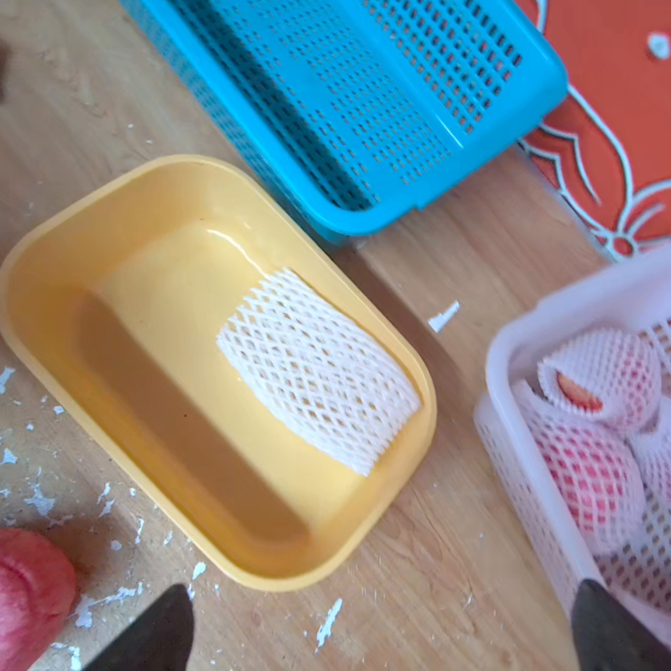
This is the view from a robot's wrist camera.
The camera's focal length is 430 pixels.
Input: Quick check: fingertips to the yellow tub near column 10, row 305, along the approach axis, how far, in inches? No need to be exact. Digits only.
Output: 6
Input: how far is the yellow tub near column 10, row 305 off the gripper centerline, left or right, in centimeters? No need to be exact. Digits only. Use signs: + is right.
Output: -20
